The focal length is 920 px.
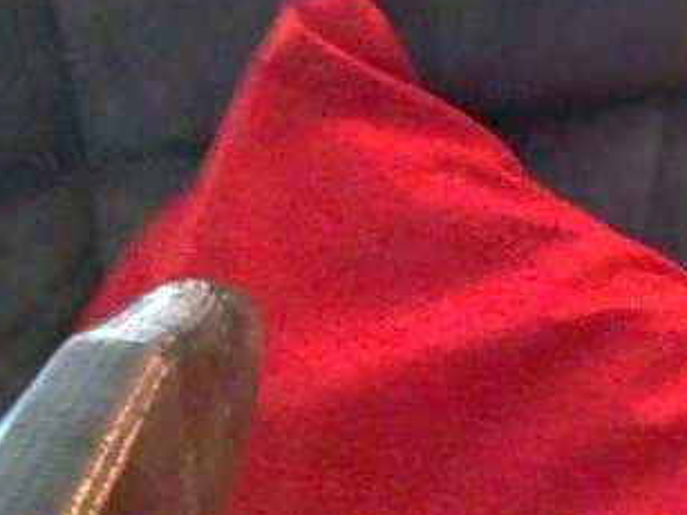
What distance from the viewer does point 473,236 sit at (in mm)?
513

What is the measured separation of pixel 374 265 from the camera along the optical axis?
52.1cm

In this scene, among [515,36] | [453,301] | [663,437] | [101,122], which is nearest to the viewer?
[663,437]

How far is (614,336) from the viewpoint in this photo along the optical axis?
0.471 m

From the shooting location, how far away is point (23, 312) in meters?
0.679

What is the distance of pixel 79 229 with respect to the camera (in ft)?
2.248

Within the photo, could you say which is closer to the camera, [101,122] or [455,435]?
[455,435]

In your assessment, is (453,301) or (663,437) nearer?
(663,437)

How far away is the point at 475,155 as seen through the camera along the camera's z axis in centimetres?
54.6

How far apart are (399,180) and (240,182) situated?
0.095 m

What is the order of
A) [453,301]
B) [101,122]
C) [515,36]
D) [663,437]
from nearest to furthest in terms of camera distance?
1. [663,437]
2. [453,301]
3. [515,36]
4. [101,122]

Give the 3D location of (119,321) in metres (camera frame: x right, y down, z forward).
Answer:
(-0.020, 0.006, 0.088)

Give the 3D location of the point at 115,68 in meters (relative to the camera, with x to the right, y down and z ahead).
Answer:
(-0.155, -0.130, 0.653)

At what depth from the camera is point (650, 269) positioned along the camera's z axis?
19.86 inches

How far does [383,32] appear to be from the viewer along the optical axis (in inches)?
22.54

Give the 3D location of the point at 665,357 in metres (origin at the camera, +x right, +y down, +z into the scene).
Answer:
(0.171, 0.054, 0.462)

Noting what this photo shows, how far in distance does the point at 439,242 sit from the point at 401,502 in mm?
145

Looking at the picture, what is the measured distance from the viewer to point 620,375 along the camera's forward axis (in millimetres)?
464

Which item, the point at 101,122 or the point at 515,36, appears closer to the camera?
the point at 515,36

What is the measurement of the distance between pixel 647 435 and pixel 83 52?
0.459 meters

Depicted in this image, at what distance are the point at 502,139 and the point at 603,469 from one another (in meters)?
0.251

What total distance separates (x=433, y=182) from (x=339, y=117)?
7.2 centimetres
